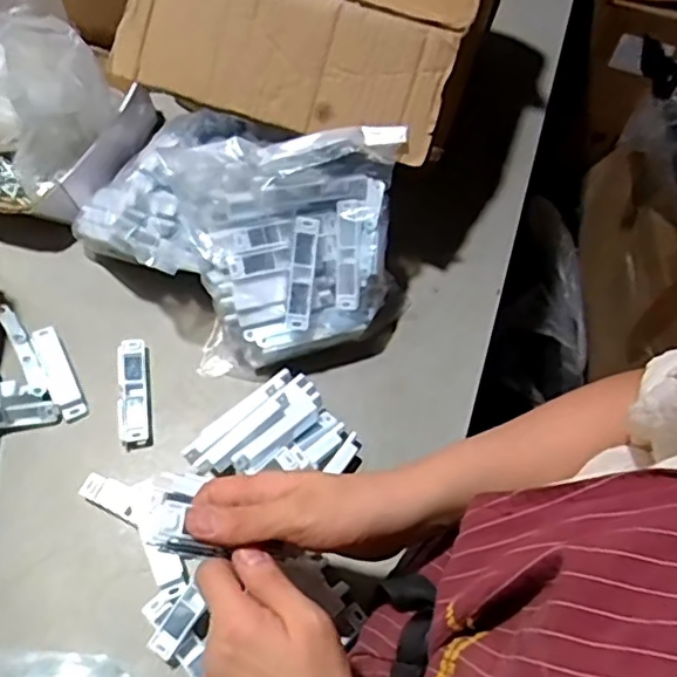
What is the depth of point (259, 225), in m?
0.537
